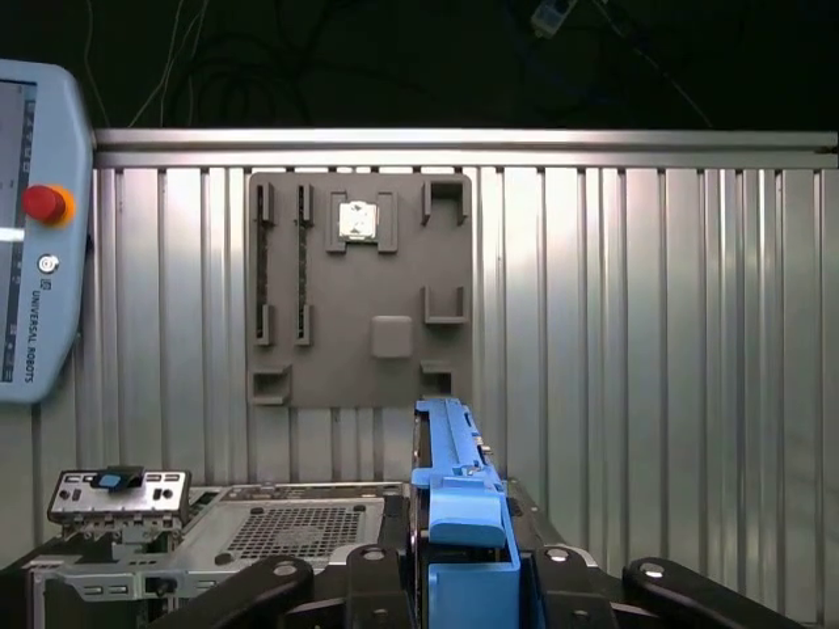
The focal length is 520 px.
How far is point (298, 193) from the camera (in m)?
0.455
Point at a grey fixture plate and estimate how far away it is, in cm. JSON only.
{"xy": [361, 288], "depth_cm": 47.9}
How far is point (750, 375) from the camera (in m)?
0.507
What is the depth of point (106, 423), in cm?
47.8
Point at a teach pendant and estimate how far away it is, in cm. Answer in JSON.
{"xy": [33, 236], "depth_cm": 44.0}
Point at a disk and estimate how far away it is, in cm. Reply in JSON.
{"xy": [454, 488], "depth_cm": 13.3}
